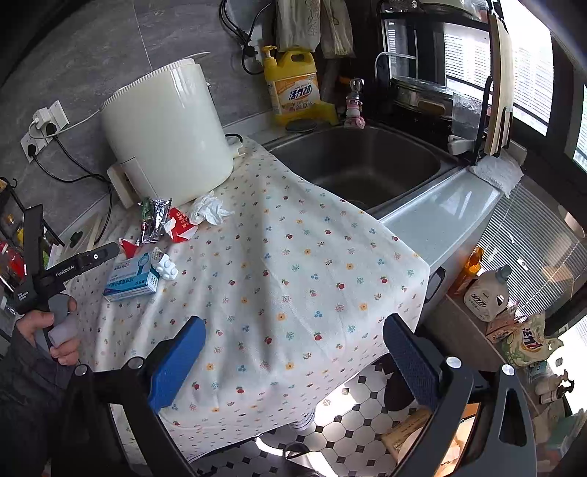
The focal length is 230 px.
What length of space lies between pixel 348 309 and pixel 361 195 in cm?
43.3

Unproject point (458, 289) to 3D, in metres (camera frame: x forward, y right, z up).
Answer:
(0.668, 0.616, -0.142)

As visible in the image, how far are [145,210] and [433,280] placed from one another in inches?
20.37

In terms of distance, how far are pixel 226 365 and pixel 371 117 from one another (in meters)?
0.630

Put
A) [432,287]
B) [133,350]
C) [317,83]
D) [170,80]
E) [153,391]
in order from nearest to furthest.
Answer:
1. [153,391]
2. [133,350]
3. [170,80]
4. [432,287]
5. [317,83]

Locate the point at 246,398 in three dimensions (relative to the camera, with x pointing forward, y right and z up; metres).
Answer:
(0.178, -0.044, -0.139)

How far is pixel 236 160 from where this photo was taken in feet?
1.450

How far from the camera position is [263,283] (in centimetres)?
23.6

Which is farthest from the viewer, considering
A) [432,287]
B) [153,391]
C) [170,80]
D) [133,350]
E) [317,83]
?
[317,83]

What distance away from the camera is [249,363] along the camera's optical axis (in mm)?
189

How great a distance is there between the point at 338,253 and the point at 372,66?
583mm

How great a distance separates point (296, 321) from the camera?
0.206 meters

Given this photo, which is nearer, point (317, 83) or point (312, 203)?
point (312, 203)

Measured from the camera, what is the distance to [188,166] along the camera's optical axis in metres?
0.337

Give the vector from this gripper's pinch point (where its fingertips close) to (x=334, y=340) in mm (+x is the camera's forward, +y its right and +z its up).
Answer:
(66, 37, -46)

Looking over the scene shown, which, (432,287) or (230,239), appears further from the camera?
(432,287)

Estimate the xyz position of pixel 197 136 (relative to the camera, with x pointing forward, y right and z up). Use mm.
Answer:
(315, -159, 191)

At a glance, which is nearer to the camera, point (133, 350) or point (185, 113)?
point (133, 350)

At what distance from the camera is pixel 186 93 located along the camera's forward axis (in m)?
0.259

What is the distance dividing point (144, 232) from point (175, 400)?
27.1 cm

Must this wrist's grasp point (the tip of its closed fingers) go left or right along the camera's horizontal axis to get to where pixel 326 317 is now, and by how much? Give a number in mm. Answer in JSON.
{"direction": "right", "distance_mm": 30}

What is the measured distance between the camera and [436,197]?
0.290 meters

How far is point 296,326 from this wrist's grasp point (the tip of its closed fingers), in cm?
8.1

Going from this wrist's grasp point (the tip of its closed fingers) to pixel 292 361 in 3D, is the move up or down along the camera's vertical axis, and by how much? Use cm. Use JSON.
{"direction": "down", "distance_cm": 6.3}

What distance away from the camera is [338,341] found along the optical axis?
0.196 metres

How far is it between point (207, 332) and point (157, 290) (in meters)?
0.110

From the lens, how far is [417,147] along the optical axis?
413 mm
